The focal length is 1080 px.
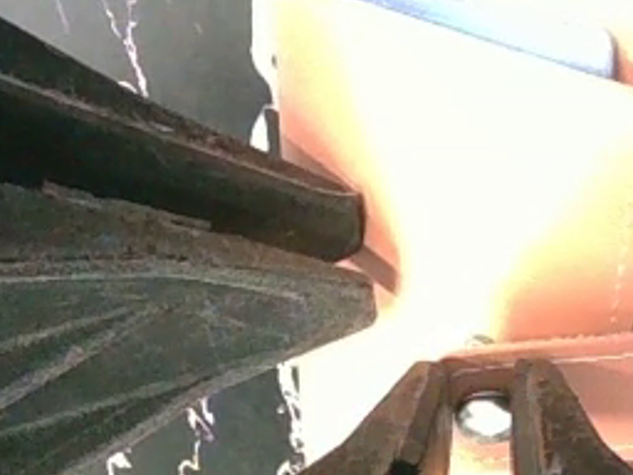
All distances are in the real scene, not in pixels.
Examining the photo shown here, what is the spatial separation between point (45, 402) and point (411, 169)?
0.065 metres

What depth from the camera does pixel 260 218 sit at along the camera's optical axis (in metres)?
0.174

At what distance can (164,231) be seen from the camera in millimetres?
152

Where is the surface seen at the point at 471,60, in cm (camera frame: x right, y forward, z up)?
(2.3, 15.4, 2.5)

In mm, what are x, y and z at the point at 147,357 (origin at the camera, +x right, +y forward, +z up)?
(-24, 167, -18)

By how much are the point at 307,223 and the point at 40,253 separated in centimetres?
5.1

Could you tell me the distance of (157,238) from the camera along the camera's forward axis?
0.492ft

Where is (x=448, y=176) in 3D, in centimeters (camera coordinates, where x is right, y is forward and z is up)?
(2.1, 16.4, 0.9)

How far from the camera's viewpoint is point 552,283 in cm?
15.7

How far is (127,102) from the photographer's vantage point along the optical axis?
6.40 inches

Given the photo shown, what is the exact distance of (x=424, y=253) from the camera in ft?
0.568

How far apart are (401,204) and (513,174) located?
24mm

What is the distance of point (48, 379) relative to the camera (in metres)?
0.155

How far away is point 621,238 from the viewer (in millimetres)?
147

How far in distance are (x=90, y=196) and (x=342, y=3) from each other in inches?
1.88

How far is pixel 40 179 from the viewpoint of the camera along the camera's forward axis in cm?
15.9
